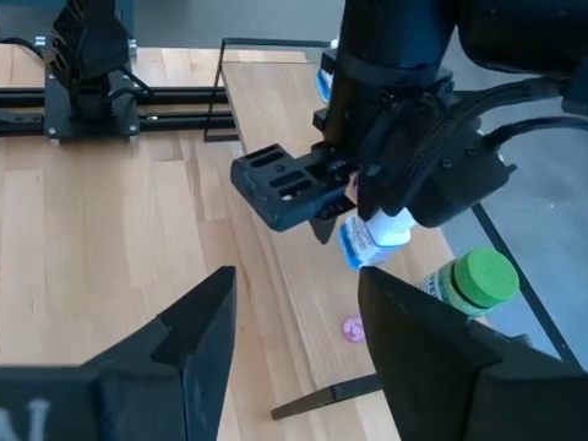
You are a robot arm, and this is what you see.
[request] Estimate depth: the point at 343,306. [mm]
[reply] Roughly 369 mm.
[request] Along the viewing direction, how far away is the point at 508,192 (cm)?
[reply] The depth is 195.1 cm.
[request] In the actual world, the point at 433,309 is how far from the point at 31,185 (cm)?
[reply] I'd say 55.5 cm.
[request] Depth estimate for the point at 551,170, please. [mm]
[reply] Estimated at 2142 mm.
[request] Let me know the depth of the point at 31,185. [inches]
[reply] Roughly 19.1 in from the viewpoint.
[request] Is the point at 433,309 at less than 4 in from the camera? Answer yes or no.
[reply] yes
